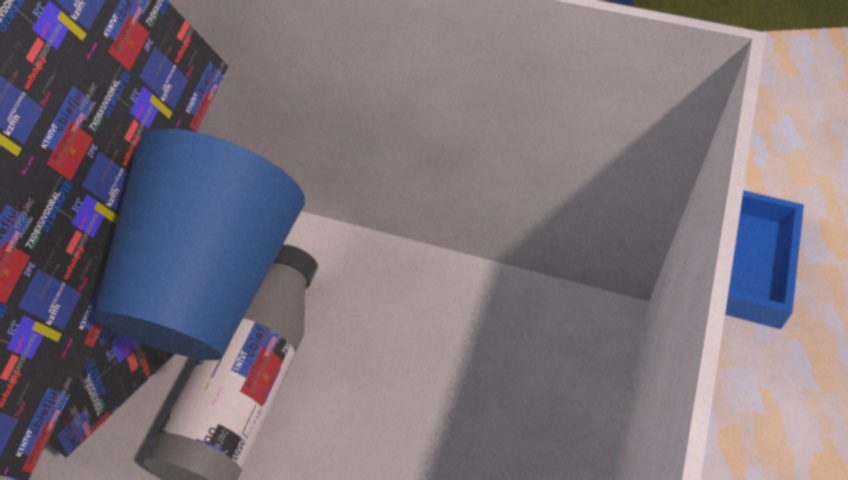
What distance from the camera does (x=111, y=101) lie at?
1.189ft

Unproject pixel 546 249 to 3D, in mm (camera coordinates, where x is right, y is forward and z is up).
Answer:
(76, 517, -6)

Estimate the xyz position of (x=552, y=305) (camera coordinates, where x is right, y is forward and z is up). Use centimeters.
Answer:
(8.1, 52.7, -4.1)

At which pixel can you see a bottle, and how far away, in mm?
(237,381), 451 mm

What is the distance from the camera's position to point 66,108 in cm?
34.4

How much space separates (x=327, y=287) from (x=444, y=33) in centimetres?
20.2

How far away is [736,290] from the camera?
0.529m

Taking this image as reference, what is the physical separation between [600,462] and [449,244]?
0.167m

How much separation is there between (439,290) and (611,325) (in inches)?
4.31

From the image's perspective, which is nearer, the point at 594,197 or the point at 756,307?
the point at 594,197

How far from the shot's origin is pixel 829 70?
2.101 ft

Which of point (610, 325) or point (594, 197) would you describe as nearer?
point (594, 197)

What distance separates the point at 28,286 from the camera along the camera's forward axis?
1.106 ft

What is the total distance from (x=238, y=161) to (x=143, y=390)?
22.3 centimetres

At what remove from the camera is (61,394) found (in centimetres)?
35.6

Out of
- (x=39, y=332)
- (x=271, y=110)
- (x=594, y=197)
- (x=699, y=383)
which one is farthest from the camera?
(x=271, y=110)

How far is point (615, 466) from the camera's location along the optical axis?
1.520ft

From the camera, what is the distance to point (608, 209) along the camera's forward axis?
0.466 metres
